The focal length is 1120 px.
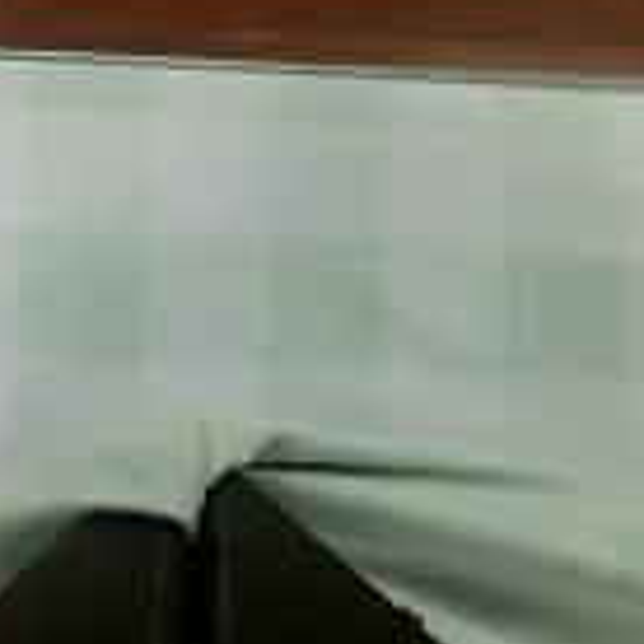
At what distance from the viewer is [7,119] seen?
34.8 centimetres

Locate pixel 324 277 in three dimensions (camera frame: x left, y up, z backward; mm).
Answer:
(-1, 14, -354)

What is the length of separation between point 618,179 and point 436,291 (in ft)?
0.233

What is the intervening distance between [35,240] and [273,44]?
100 mm

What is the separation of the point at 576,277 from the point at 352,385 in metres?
0.081

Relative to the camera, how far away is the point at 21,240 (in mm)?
341

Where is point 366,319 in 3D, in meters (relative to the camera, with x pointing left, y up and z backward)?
(-0.014, 0.001, -0.351)

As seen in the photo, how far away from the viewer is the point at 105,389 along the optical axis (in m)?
0.335

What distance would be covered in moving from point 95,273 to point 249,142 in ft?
0.213

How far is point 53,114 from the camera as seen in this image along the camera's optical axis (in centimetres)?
35.0

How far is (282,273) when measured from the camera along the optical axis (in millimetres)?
352

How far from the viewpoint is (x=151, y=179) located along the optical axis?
1.151 feet

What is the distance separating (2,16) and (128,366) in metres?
0.122

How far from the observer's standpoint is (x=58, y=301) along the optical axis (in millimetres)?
339

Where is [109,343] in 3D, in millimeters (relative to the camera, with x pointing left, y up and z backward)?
(65, -6, -340)

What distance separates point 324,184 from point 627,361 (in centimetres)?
11.0

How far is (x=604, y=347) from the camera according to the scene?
36.1cm

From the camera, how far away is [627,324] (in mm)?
364
